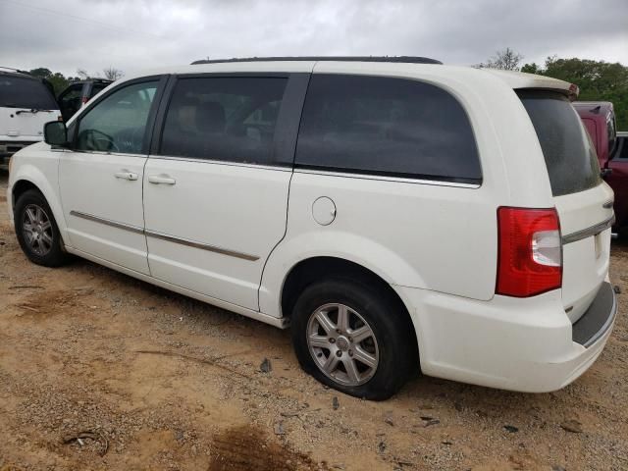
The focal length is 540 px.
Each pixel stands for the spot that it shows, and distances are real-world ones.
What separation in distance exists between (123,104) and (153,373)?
2.05 meters

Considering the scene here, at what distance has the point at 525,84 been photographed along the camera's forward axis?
259cm

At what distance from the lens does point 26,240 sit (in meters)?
5.01

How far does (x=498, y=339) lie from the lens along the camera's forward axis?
7.88 ft

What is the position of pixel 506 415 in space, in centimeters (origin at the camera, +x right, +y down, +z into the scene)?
(103, 96, 291)

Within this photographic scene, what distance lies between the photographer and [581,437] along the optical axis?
2730 mm

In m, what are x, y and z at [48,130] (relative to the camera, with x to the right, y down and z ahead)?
(-2.12, -0.83, 4.33)

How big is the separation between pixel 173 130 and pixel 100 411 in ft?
5.97

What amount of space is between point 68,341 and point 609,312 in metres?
3.26

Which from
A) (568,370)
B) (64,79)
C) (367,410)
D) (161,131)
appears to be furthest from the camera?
(64,79)

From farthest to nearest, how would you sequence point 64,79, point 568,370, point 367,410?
1. point 64,79
2. point 367,410
3. point 568,370

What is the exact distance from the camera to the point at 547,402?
304 centimetres

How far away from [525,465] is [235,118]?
243cm

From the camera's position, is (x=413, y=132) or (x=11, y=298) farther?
(x=11, y=298)

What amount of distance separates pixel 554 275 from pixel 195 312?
265 cm

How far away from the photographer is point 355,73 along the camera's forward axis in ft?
9.39

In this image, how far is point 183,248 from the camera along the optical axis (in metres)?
3.52

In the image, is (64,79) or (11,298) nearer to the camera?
(11,298)

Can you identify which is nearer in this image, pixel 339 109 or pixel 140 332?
pixel 339 109

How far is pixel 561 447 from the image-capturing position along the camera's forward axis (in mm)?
2643

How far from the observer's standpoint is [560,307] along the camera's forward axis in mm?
2404

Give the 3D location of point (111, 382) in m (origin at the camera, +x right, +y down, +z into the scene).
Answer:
(-1.14, 0.83, 3.06)

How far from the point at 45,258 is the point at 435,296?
381 cm
